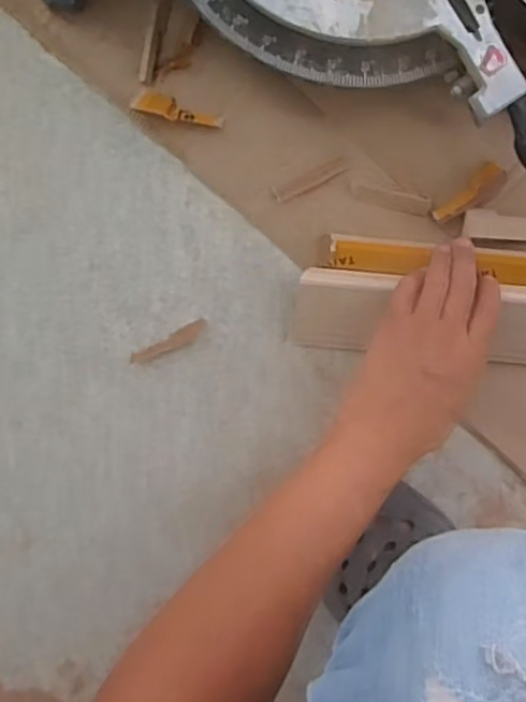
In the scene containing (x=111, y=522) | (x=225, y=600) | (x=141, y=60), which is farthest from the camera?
(x=111, y=522)

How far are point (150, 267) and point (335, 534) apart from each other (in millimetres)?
271

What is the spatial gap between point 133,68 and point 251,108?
100 mm

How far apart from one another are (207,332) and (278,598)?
0.242 metres

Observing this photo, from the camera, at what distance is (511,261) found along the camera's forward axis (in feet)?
1.799

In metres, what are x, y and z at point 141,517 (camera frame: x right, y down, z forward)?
(-0.100, 0.138, 0.658)

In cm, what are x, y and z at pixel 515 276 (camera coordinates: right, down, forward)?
(21.4, -6.5, 55.0)

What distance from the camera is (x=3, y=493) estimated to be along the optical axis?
0.665 meters

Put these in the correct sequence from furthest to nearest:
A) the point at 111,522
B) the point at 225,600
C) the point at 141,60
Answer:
the point at 111,522 > the point at 141,60 > the point at 225,600

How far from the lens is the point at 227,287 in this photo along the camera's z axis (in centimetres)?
59.5

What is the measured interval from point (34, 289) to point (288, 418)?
0.795ft

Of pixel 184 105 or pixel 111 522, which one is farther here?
pixel 111 522

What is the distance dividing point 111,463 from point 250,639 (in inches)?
10.23

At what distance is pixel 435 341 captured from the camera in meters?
0.504

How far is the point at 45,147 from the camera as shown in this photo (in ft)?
1.893

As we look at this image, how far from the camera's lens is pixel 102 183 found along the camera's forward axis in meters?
0.578

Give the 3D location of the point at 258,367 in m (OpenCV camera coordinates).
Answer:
(0.000, 0.009, 0.613)

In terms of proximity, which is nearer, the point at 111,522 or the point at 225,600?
the point at 225,600

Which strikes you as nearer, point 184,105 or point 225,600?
point 225,600

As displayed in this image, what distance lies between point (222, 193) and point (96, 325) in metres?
0.158

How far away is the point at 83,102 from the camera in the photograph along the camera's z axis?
563 mm

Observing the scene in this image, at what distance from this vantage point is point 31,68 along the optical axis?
1.824ft

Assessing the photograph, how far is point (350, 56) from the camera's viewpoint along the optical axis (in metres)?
0.478
